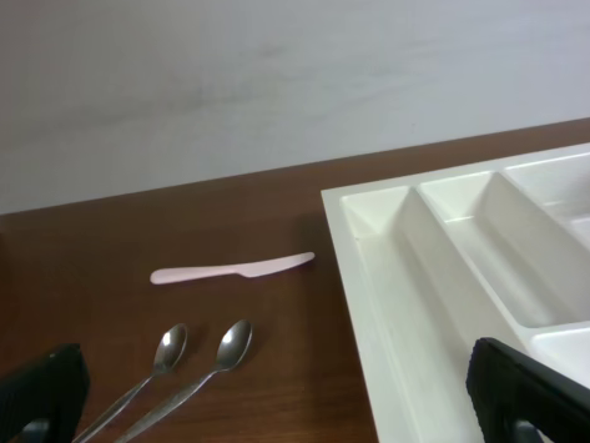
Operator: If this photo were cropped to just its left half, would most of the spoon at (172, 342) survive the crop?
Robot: yes
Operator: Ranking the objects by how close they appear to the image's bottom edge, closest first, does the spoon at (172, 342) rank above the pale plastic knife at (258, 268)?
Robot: yes
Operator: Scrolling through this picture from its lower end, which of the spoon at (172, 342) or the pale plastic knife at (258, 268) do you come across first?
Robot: the spoon
